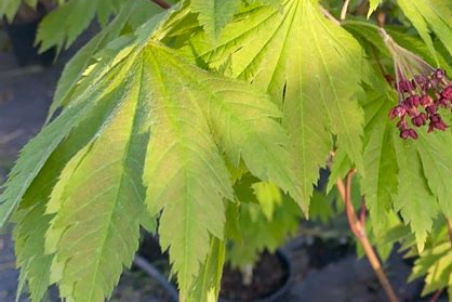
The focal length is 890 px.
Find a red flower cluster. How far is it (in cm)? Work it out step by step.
Position in the image: (423, 93)
Endpoints: (380, 29), (447, 127)
Size in the image = sqrt((447 - 380)^2 + (127 - 29)^2) = 119 px
Real size ≈ 5.4 cm
Depth = focal length * real size / size in the image = 890 * 5.4 / 119 = 40.4 cm
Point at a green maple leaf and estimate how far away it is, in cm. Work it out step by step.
Position in the image: (298, 75)
Endpoints: (257, 8), (355, 161)
Size in the image = sqrt((355 - 257)^2 + (161 - 8)^2) = 182 px
Real size ≈ 8.4 cm
Depth = focal length * real size / size in the image = 890 * 8.4 / 182 = 41.1 cm
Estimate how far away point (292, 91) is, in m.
0.404
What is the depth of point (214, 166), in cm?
37.3
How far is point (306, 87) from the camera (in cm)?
40.5
